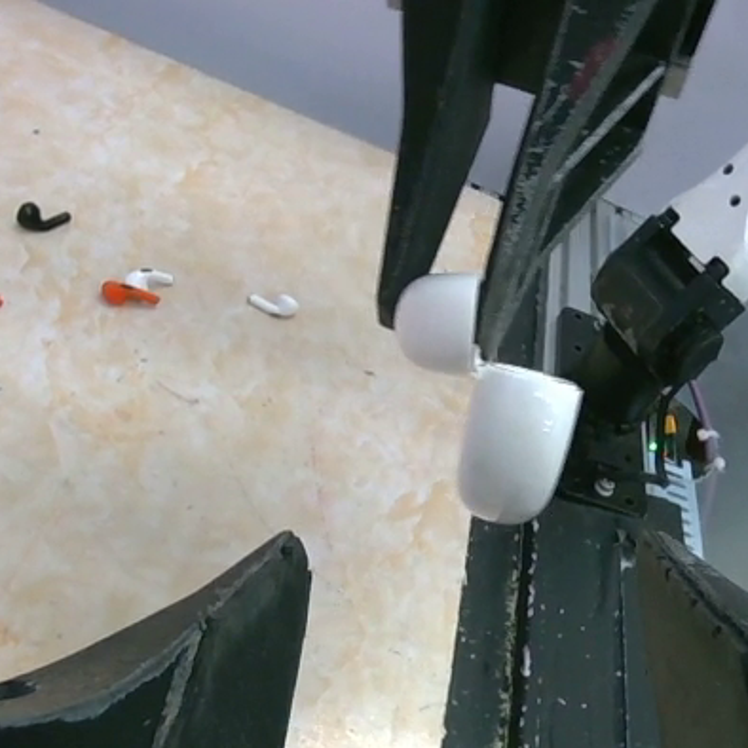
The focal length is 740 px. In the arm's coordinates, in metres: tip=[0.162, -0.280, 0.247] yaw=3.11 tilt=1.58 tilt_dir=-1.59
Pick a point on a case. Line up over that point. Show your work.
Case: at (513, 437)
Going straight down, the gripper lands at: (473, 552)
Offset right in the picture ≈ -0.001 m
Offset up in the picture ≈ 0.008 m
Picture right, in the arm's axes = (cos(yaw), sin(yaw)) = (cos(3.11), sin(3.11)) = (-1.000, 0.032)
Picture up, in the arm's axes = (-sin(yaw), cos(yaw)) = (-0.032, -1.000)
Move = offset right × picture right + offset up × picture up = -0.001 × (-1.000, 0.032) + 0.008 × (-0.032, -1.000) = (0.001, -0.008) m
New position = tip + move = (0.162, -0.280) + (0.001, -0.008) = (0.163, -0.288) m
Distance to move = √(0.001² + (-0.008)²) = 0.008 m
Lined up before moving (within 0.02 m)? 0.008 < 0.02, so yes
